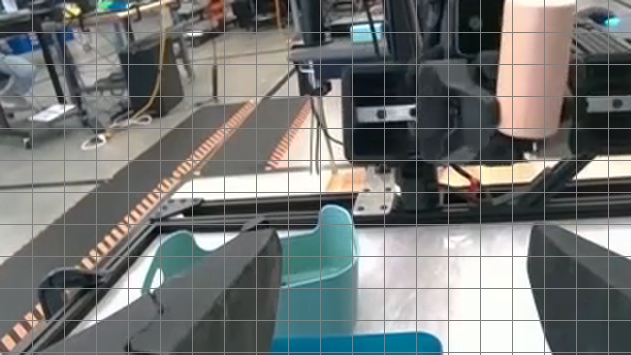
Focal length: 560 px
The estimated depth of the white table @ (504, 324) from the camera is 52 centimetres.
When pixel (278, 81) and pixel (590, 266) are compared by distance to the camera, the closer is pixel (590, 266).
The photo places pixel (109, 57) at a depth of 508 centimetres.
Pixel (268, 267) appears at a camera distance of 9 centimetres.
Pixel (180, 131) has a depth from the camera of 412 centimetres.
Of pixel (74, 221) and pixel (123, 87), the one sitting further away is pixel (123, 87).
